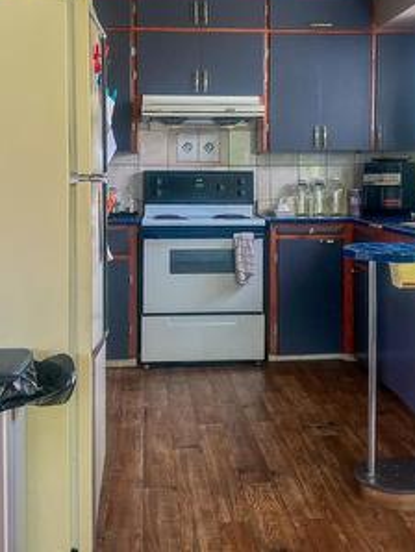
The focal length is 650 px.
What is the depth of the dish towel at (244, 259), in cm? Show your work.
Edge pixels: (242, 232), (244, 285)
Actual size ≈ 32.5 cm
Size in the image = √((244 − 242)² + (285 − 232)²) = 53 px
Distance from the camera = focal length × actual size / size in the image = 650 × 32.5 / 53 = 398.6 cm
